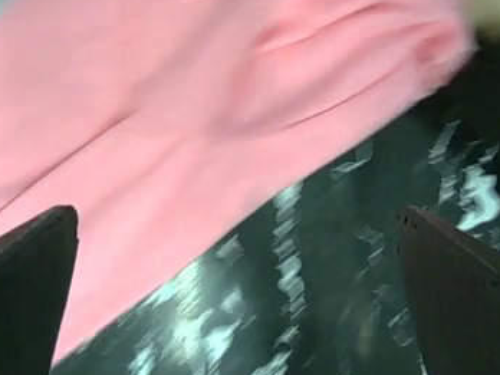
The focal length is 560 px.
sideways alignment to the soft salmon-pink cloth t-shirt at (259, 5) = right: 1.3 cm
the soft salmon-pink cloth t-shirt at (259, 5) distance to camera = 29.7 cm
